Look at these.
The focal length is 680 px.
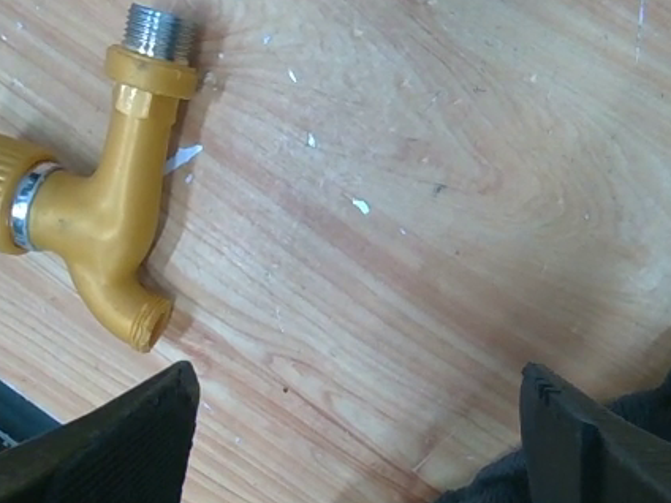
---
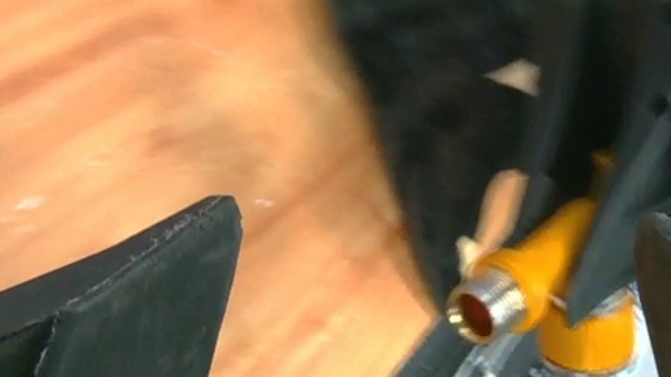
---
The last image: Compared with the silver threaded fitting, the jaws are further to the left in the image.
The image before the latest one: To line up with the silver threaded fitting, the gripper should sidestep left.
